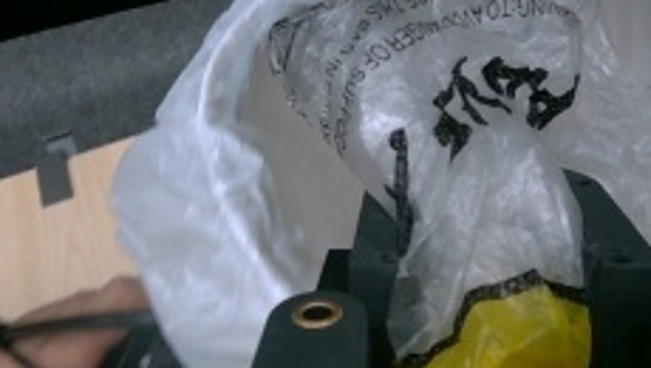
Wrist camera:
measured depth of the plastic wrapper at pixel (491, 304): 3.2 inches
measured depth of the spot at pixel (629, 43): 9.7 inches
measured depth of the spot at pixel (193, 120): 7.4 inches
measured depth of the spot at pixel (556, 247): 3.3 inches
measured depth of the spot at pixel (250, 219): 6.7 inches
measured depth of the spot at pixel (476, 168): 3.6 inches
